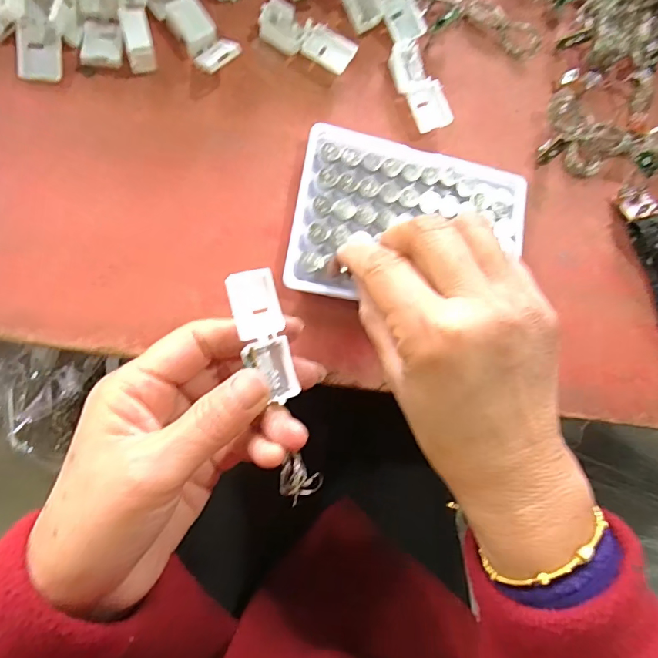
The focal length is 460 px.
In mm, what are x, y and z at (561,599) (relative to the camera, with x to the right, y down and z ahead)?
(92, 107, 182)

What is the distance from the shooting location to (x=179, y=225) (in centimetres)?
24.1

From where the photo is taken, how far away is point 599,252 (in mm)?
287

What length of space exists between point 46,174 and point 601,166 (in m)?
0.32

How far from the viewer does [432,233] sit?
18.3 cm

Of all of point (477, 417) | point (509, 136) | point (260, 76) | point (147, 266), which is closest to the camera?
point (477, 417)

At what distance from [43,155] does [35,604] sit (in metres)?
0.20

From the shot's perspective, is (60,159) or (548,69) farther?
(548,69)

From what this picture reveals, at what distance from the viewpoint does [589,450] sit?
651mm

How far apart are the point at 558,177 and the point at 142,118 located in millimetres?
250

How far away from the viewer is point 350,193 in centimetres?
25.0

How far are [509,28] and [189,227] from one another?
0.24 meters

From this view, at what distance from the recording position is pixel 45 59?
0.24 m

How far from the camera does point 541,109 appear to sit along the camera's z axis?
29.5cm

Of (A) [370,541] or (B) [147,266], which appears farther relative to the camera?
(A) [370,541]

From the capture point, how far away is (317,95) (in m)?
0.27

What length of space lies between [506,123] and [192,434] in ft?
0.86

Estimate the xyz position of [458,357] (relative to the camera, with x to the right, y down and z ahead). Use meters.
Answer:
(0.046, 0.010, 0.163)

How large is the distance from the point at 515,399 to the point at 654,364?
0.17 metres

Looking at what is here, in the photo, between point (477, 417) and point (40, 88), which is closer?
point (477, 417)

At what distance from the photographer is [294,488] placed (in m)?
0.20

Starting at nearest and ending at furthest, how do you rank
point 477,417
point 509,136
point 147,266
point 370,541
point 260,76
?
point 477,417
point 147,266
point 260,76
point 509,136
point 370,541

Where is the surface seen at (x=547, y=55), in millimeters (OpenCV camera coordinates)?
(145, -181, 304)
